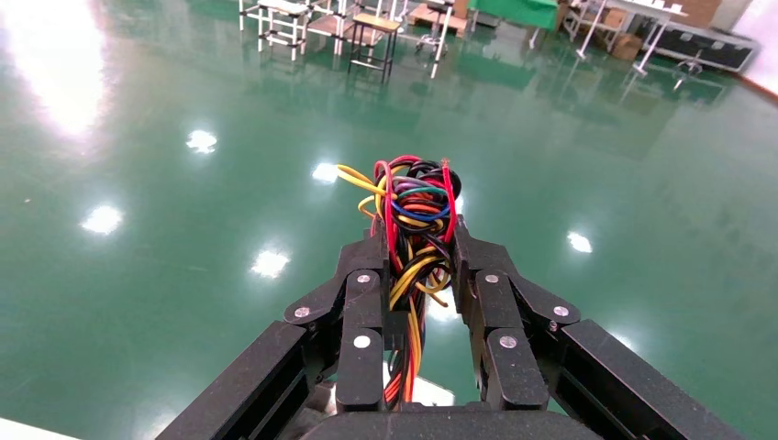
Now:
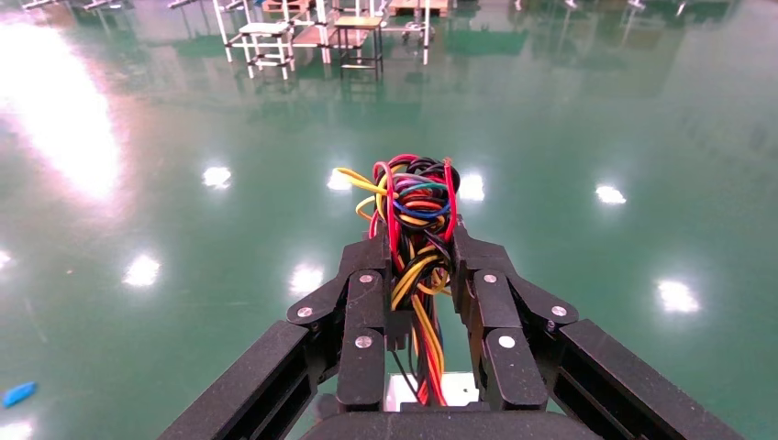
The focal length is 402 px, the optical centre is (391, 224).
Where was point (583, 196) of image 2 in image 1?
[554, 237]
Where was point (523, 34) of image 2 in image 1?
[531, 71]
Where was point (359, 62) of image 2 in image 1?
[368, 61]
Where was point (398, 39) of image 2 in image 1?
[411, 48]
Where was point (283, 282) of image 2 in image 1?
[247, 257]
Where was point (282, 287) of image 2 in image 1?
[246, 261]
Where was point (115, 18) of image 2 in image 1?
out of view
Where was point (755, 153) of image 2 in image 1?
[716, 231]
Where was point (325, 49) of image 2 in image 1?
[338, 40]
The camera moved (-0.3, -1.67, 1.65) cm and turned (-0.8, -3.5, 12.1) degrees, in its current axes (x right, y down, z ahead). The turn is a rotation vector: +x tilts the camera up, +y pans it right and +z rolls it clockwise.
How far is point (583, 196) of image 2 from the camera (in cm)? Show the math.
Same point in image 1: (554, 237)
Lens distortion: small
Corrected for the turn = (554, 237) rotated by (0.8, 3.5, -12.1) degrees = (582, 194)
Shift in y = 194 - 196 = -2 px, too small to triangulate
Depth by eye ≈ 221.1 cm
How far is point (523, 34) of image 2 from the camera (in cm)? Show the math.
Same point in image 1: (531, 71)
Lens distortion: small
Corrected for the turn = (531, 71) rotated by (0.8, 3.5, -12.1) degrees = (523, 32)
Shift in y = 32 - 34 = -2 px, too small to triangulate
Depth by eye ≈ 479.1 cm
